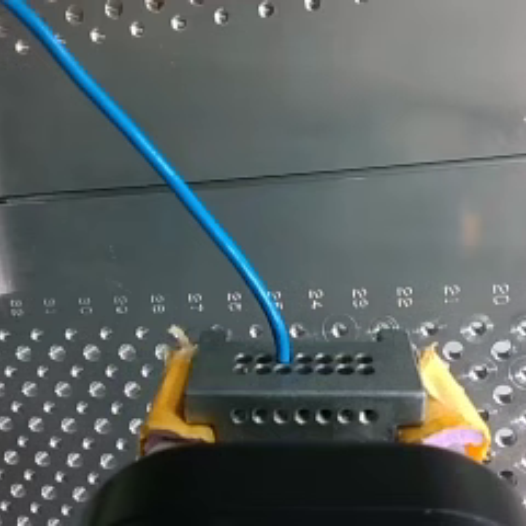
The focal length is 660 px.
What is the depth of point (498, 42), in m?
0.26
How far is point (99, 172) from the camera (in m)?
0.31
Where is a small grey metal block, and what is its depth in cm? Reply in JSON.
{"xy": [345, 395], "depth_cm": 10.7}
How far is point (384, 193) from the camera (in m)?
0.28
